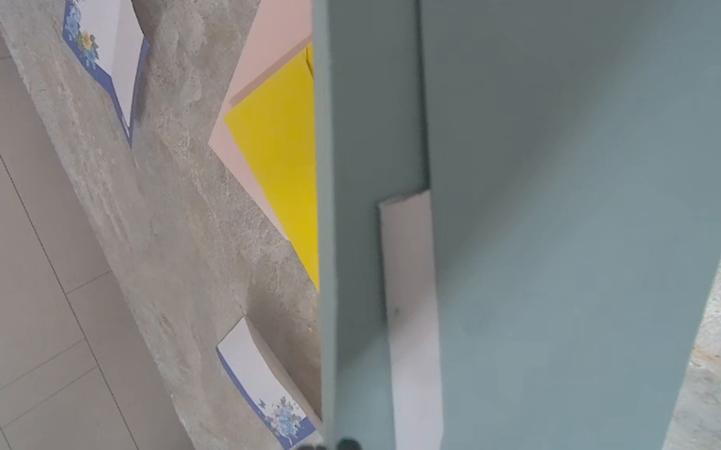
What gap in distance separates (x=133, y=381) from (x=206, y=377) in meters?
0.167

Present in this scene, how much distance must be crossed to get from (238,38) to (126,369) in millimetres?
508

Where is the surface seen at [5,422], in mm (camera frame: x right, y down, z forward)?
(-420, 214, 622)

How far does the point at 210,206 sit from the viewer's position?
0.512 meters

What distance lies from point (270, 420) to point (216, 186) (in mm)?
245

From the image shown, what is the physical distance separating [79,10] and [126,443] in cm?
51.7

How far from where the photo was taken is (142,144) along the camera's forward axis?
540 mm

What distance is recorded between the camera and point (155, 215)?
574 millimetres

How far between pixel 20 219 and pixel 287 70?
49.6 cm

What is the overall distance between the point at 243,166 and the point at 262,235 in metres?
0.063

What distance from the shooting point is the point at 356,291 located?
3.42 inches

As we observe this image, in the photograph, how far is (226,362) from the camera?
1.938 ft

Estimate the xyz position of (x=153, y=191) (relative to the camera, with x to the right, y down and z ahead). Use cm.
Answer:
(-22.7, -3.5, 55.9)

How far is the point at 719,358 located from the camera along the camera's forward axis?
0.302 m

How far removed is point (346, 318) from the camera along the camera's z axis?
8.7cm

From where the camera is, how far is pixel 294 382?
1.756ft

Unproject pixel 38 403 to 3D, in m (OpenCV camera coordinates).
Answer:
(-0.398, 0.202, 0.649)

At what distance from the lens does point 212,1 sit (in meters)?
0.408
